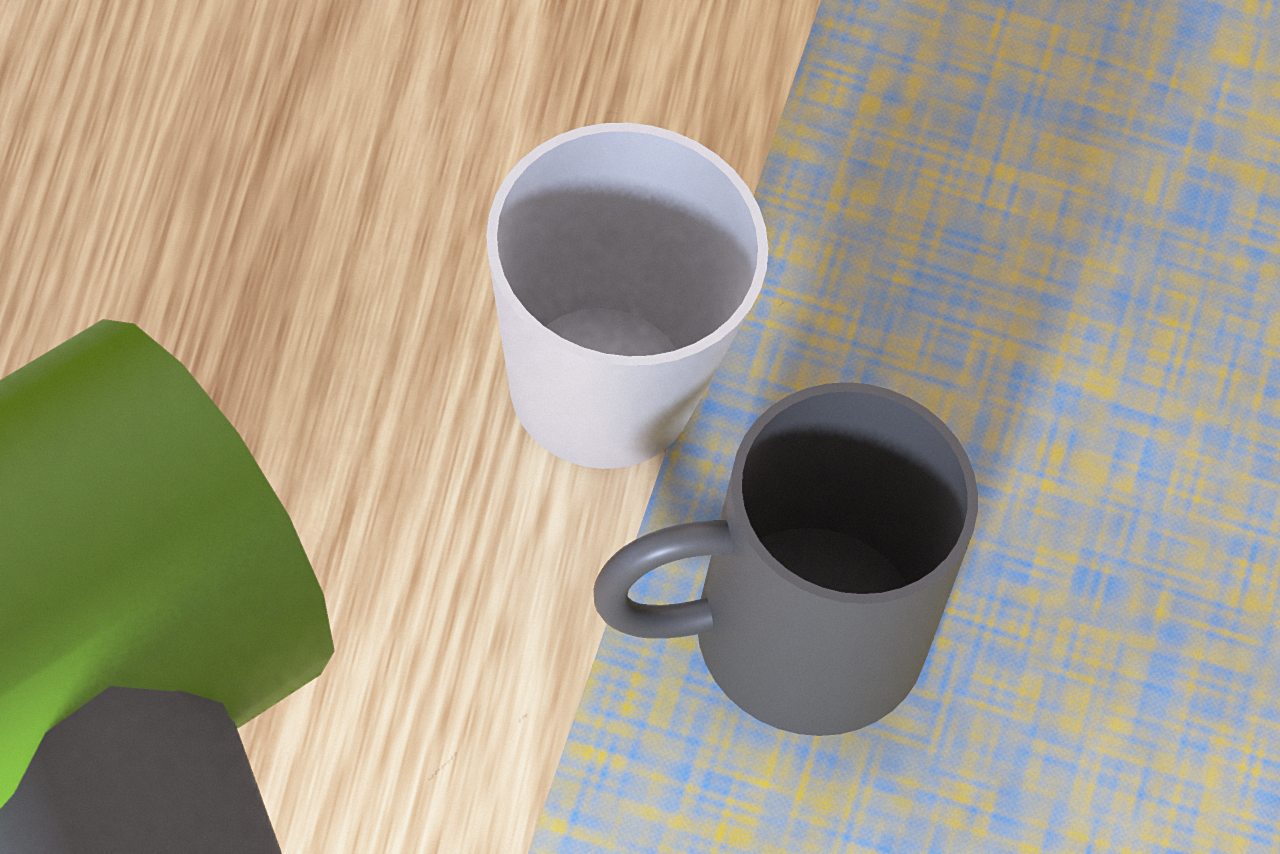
What's the camera depth reading for the surface at x=195, y=731 (millimeters)? Answer: approximately 638 mm
How far is the mug seen at x=833, y=525 from where the picture was taken (millimeters)? Answer: approximately 1202 mm
How far back from the lens is the surface at x=645, y=166 (millimeters)? Answer: approximately 1180 mm
distance camera the surface at x=887, y=228
Use millimeters. Answer: approximately 1263 mm
In this picture, how far from the camera is the cup seen at x=619, y=284 (millimeters)? Answer: approximately 1225 mm
Order the surface at x=861, y=23 and the surface at x=248, y=702 by distance to the camera: which is closest? Answer: the surface at x=248, y=702
what is distance of the surface at x=602, y=410 to the camera
Use millimeters. Answer: approximately 1166 mm
camera to the surface at x=862, y=387 distance pls
Use millimeters. Answer: approximately 1130 mm
